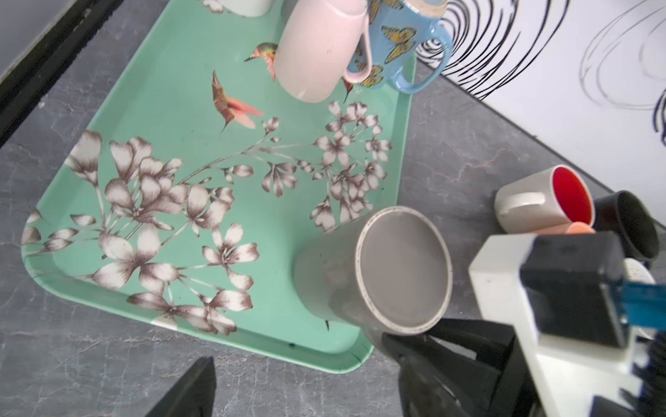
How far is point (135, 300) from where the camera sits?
0.21 metres

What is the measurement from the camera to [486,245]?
0.14 m

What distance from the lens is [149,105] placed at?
255mm

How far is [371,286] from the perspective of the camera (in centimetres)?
17.2

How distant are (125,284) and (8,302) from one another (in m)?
0.07

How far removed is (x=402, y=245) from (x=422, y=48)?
42.3cm

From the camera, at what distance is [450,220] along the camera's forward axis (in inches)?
15.77

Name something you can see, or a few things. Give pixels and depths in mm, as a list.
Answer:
- grey mug (382, 271): 180 mm
- pink mug (321, 38): 267 mm
- tray (169, 98): 266 mm

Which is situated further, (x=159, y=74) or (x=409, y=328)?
(x=159, y=74)

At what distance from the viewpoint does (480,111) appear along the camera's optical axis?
1.643ft

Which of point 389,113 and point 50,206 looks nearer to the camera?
point 50,206

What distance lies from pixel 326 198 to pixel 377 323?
6.60 inches

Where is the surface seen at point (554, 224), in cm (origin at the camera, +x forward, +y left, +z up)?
(37.8, -27.5, -1.9)

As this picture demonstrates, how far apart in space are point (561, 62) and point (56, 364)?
0.70m

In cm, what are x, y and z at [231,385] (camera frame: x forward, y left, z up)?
(23.1, 8.7, -14.1)

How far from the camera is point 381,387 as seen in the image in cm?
29.2

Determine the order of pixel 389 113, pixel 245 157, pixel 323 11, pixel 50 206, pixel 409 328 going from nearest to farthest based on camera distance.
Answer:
pixel 409 328
pixel 50 206
pixel 323 11
pixel 245 157
pixel 389 113

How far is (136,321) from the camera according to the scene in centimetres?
21.2
